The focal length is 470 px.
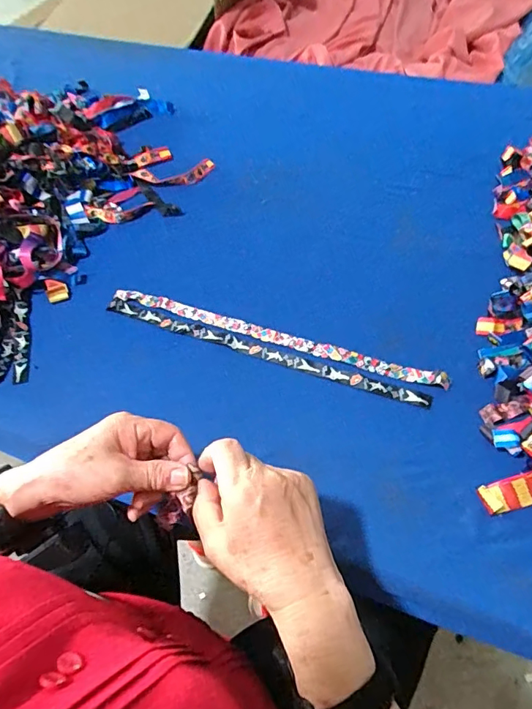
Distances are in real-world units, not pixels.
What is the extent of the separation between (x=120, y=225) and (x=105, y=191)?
8.3cm

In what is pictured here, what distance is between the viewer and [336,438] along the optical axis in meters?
0.520

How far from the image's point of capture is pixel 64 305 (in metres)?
0.651

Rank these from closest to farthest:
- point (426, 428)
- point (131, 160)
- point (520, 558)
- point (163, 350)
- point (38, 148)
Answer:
1. point (520, 558)
2. point (426, 428)
3. point (163, 350)
4. point (38, 148)
5. point (131, 160)

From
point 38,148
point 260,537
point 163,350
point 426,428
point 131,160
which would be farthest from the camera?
point 131,160

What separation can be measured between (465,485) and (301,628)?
0.245 m

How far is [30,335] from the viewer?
0.611m

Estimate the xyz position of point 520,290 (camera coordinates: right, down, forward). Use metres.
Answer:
(0.329, -0.082, 0.599)

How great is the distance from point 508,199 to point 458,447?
1.487 ft

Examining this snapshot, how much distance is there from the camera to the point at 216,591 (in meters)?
1.097

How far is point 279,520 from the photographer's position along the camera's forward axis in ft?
1.100

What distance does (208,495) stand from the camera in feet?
1.263

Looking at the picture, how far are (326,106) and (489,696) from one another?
1.247 m

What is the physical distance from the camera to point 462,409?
1.732 feet

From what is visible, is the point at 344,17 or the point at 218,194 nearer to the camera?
the point at 218,194

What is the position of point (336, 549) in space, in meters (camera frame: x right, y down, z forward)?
(0.068, 0.188, 0.448)

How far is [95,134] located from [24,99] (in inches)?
5.11

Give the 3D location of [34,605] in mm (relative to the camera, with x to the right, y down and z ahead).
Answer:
(-132, 143, 267)

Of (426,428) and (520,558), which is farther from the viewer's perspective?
(426,428)

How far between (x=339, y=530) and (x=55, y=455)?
0.879 ft

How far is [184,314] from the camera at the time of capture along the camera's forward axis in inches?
24.72

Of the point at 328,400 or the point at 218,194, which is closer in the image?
the point at 328,400

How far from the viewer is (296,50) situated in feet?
5.515
